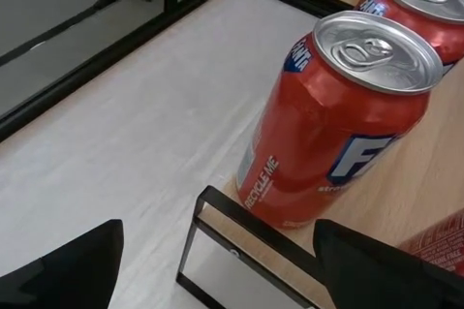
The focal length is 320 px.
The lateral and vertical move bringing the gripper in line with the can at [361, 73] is 5.8 cm right and 5.2 cm up.
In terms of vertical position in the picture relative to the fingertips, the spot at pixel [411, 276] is further down.
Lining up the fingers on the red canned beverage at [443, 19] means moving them 11.7 cm right and 7.6 cm up.
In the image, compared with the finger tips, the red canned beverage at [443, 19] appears higher.
